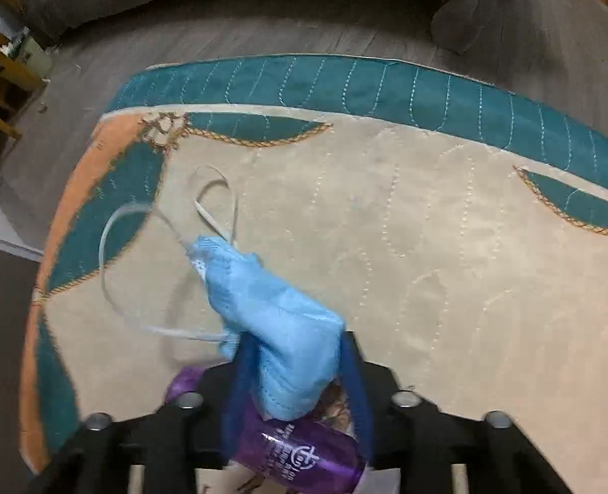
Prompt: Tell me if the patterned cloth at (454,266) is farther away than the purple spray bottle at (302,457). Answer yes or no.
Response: yes

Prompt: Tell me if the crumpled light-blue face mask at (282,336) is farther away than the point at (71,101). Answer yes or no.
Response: no

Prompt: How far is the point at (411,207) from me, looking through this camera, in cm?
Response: 14.1 centimeters

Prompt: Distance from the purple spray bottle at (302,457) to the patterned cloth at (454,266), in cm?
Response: 10.4 centimeters

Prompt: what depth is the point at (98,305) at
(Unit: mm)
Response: 168 millimeters

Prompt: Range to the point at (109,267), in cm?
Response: 17.4 centimeters

